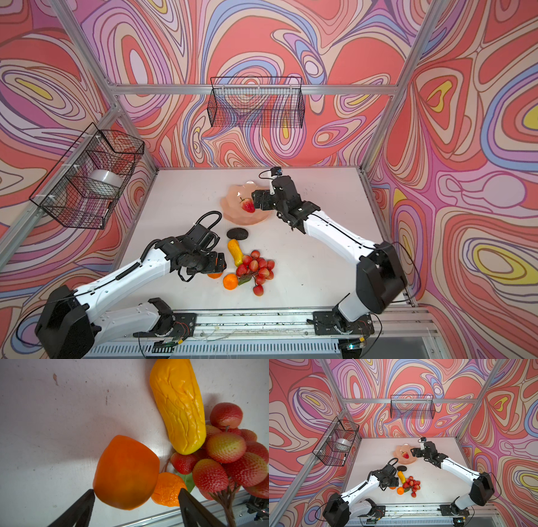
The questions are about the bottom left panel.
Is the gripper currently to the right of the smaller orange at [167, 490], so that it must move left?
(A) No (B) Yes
A
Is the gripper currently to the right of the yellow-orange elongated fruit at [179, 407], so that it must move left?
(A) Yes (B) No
B
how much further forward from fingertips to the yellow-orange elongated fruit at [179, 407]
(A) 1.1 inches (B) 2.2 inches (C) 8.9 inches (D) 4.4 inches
B
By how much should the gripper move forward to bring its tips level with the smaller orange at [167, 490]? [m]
0.025 metres.
